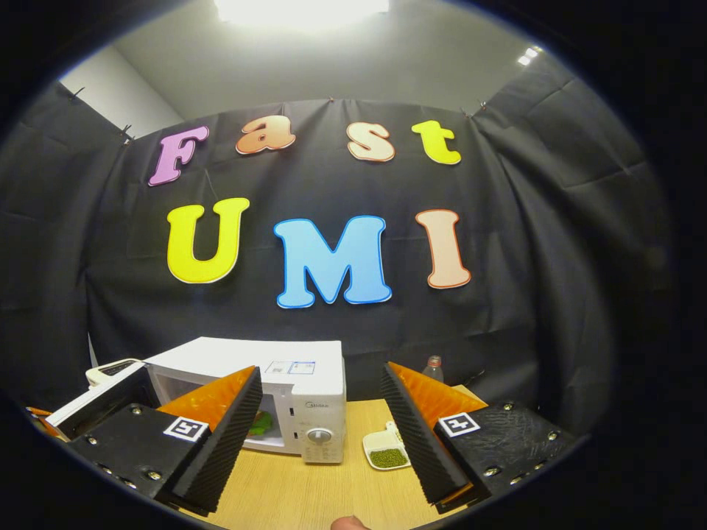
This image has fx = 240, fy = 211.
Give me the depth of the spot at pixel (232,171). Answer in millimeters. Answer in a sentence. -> The distance from the camera to the spot at pixel (232,171) is 706 millimeters.
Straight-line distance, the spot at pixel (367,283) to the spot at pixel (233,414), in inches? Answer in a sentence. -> The actual distance between the spot at pixel (367,283) and the spot at pixel (233,414) is close to 25.0 inches.
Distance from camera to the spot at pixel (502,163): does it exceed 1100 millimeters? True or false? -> false
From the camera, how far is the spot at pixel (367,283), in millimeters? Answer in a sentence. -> The distance between the lens and the spot at pixel (367,283) is 705 millimeters.
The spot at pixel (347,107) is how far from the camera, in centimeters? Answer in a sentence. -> Looking through the camera, the spot at pixel (347,107) is about 82.9 centimeters away.
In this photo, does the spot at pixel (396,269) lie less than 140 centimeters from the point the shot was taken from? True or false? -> true
